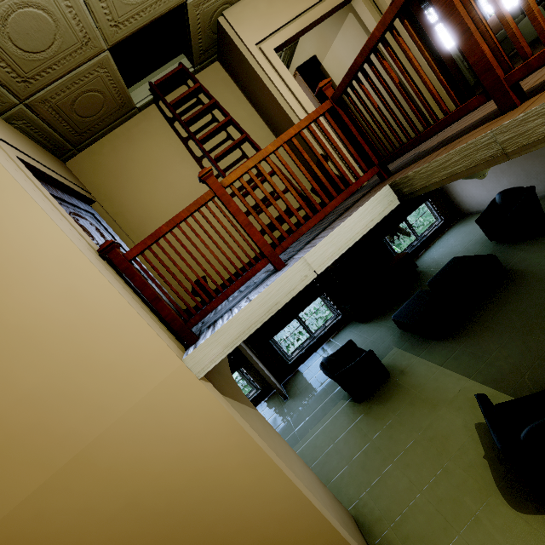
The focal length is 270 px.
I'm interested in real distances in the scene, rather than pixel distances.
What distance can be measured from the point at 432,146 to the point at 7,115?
13.2 ft

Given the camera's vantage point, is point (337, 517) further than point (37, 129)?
No

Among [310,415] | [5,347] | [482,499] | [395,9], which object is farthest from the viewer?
[310,415]

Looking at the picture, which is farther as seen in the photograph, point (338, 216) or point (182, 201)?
point (182, 201)

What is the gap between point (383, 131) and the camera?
2350 millimetres

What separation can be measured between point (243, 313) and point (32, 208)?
1628 mm

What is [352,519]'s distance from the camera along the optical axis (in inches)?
125

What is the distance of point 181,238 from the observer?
158 inches

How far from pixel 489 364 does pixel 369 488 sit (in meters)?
2.34

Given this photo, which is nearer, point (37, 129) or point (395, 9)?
point (395, 9)

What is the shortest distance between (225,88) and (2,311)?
3.99m

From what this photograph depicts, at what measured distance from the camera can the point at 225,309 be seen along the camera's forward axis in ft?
9.18

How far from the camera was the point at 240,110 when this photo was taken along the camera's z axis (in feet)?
13.7

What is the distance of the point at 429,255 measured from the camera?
761cm

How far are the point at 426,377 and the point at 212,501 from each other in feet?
12.0

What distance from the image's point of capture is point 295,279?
2.22 metres

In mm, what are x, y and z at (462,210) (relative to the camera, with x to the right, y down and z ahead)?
(5680, -1843, 8133)

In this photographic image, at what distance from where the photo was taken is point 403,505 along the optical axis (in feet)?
10.1

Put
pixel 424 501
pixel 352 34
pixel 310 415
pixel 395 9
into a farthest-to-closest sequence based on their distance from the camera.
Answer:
1. pixel 310 415
2. pixel 352 34
3. pixel 424 501
4. pixel 395 9

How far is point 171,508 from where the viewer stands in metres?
2.03

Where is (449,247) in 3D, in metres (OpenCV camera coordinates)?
(4.71, -0.67, 7.26)

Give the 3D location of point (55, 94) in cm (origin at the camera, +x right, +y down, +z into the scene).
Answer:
(-223, -184, 281)

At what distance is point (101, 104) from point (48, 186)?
135cm
